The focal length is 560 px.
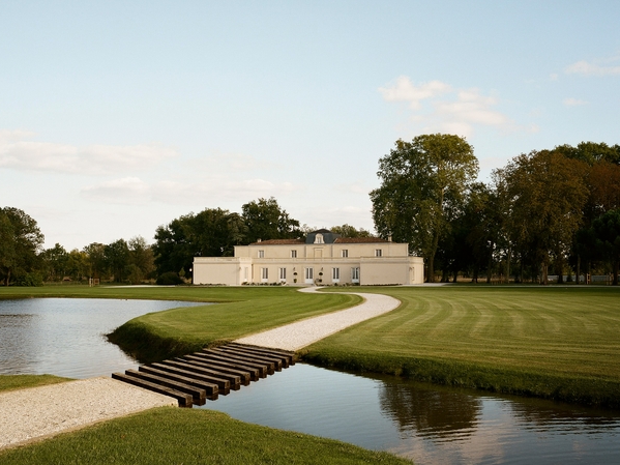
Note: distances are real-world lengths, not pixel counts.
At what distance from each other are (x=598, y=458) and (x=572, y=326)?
1226 cm

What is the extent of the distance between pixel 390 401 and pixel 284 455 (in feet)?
15.8

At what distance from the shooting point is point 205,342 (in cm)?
1706

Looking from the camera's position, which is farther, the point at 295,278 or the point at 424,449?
the point at 295,278

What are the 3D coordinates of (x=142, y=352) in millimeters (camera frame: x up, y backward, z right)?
(-4036, -18615, -5636)

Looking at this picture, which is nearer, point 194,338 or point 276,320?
point 194,338

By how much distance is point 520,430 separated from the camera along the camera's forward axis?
973cm

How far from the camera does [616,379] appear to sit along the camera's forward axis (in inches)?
468

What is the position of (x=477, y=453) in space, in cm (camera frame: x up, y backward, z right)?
(-332, -852, 252)

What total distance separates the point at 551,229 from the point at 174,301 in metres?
37.2

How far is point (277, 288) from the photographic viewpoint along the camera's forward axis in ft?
190

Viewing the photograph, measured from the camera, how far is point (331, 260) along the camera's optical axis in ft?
229

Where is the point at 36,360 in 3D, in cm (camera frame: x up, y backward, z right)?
(-390, -1669, -829)

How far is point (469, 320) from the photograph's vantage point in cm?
2190

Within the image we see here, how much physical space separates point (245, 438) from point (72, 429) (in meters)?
2.68

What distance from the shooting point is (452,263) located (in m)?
80.3

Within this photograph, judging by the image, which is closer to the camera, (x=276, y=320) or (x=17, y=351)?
(x=17, y=351)

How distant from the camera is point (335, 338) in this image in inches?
717

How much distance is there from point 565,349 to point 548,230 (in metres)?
45.6

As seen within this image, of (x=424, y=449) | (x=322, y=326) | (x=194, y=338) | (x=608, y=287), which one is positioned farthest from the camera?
(x=608, y=287)

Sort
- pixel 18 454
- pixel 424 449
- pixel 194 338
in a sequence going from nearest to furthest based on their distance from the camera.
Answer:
pixel 18 454 < pixel 424 449 < pixel 194 338

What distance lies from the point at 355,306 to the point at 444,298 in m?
7.29

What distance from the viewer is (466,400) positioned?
38.4ft
